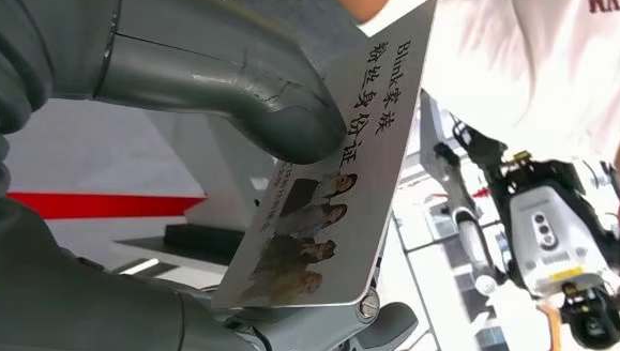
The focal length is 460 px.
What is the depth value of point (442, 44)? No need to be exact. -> 568 millimetres
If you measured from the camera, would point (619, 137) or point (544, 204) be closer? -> point (619, 137)
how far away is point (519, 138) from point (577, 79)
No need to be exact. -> 105 millimetres
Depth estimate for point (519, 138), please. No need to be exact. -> 664 millimetres
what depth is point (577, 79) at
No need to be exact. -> 622 millimetres
